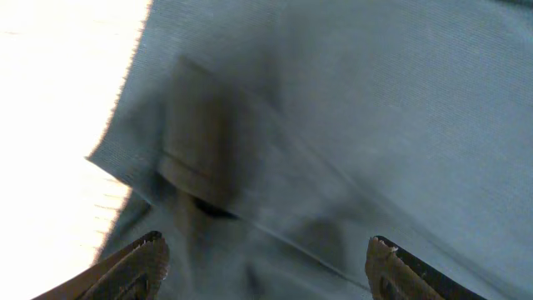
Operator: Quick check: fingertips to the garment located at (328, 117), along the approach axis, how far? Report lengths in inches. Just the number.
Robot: 2.2
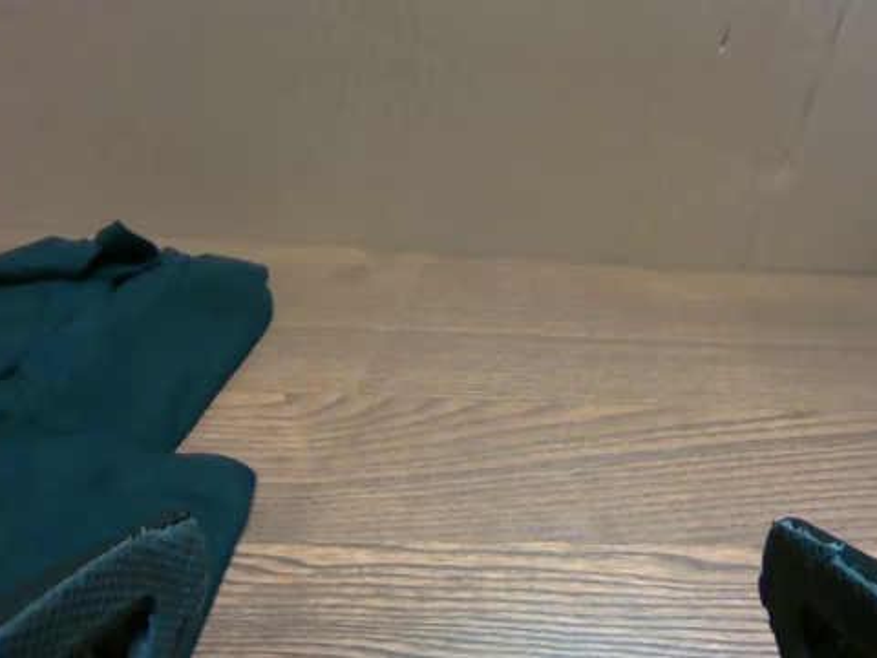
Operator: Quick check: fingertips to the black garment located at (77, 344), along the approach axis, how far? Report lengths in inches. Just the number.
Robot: 11.1
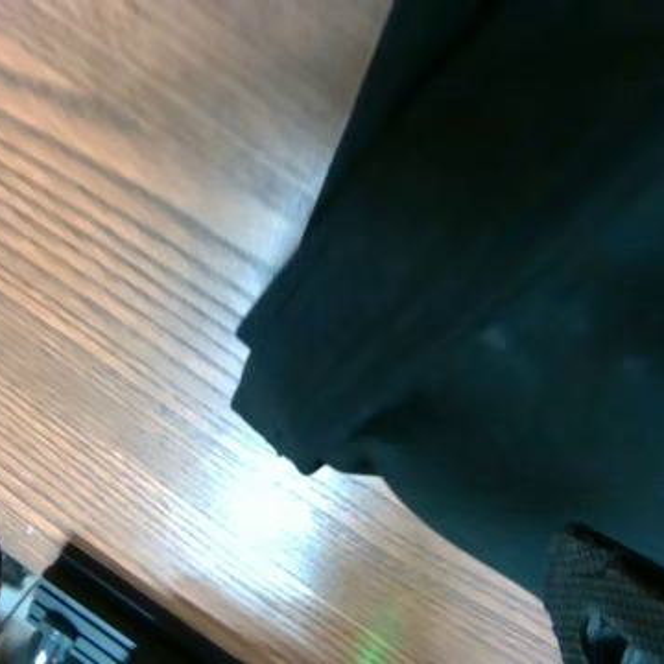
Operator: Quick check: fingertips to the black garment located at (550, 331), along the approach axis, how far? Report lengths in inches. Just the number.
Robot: 1.5
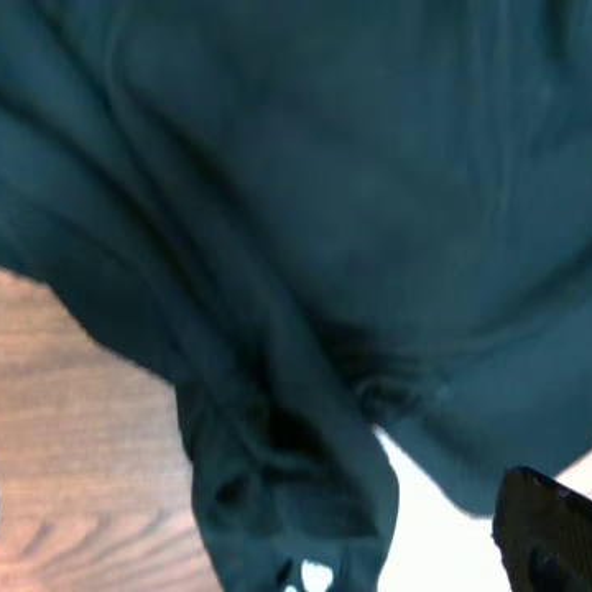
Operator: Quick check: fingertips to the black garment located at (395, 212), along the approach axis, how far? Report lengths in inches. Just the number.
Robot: 5.3
